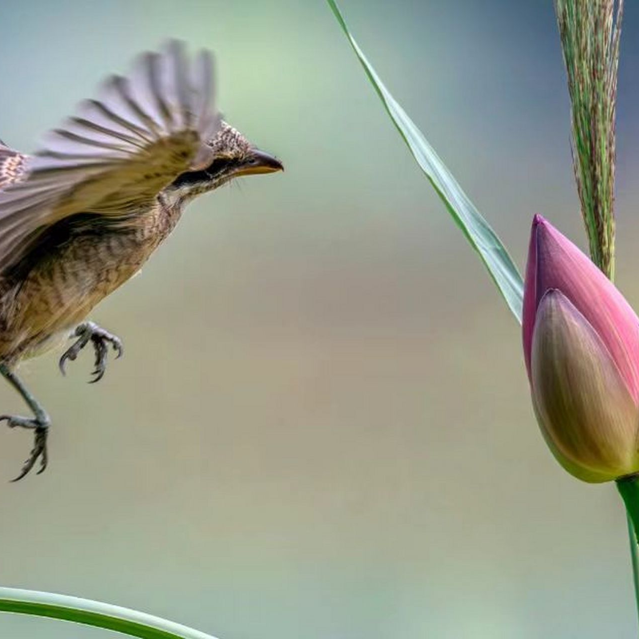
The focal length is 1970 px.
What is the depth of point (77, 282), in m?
0.937
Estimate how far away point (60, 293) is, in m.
0.939
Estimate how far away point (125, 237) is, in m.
0.939
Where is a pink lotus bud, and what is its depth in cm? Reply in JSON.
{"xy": [593, 365], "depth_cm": 64.6}
